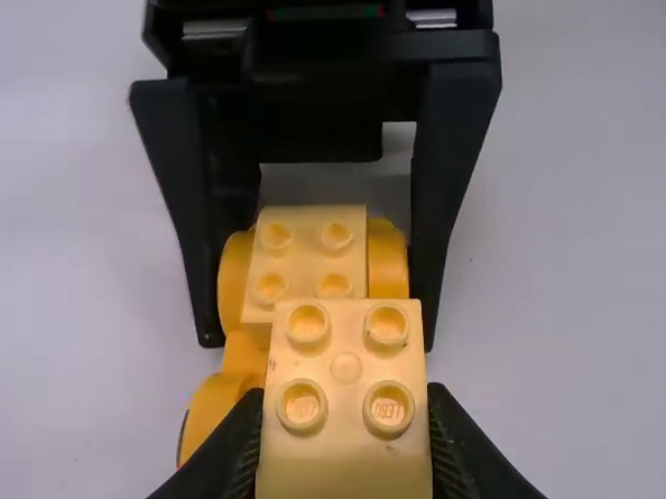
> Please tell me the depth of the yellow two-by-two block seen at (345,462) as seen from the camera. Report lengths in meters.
Approximately 0.078 meters
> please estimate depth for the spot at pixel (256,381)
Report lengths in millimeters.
Approximately 112 millimeters
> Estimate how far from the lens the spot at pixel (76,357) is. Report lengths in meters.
Approximately 0.152 meters
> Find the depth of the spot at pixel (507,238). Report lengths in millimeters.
Approximately 163 millimeters
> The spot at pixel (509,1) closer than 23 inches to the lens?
Yes
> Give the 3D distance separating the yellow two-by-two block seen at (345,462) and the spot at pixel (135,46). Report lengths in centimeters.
Approximately 26.9 centimeters
